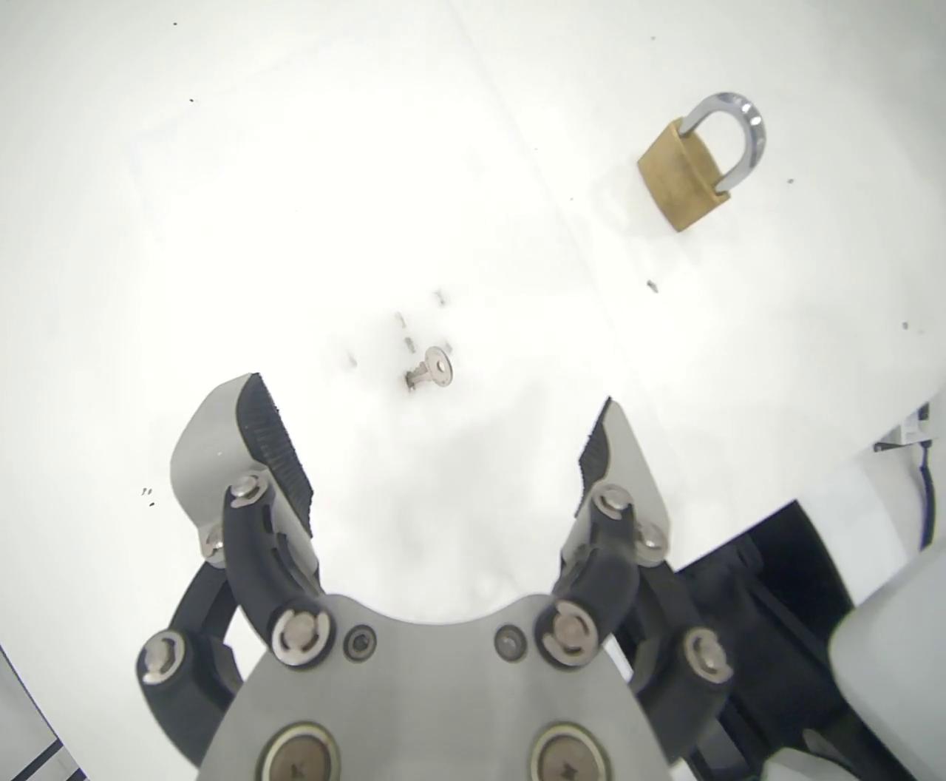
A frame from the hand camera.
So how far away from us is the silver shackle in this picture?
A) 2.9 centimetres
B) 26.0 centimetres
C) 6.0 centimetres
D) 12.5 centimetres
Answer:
D
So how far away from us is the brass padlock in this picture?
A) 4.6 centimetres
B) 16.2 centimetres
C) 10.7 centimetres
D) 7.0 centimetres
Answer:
B
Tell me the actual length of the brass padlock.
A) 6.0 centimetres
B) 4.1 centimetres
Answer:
A
